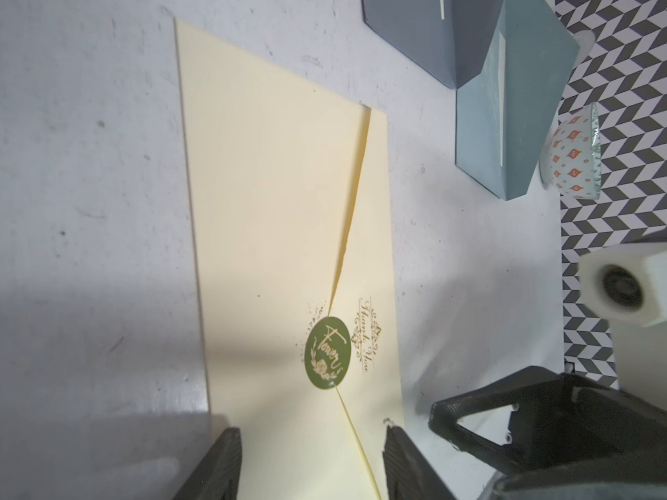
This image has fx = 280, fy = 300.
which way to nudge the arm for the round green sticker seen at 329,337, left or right right
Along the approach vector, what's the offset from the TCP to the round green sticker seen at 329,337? It's 4.3 cm.
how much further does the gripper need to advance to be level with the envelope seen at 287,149 Something like 6.5 cm.
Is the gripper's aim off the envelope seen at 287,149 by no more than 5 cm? no
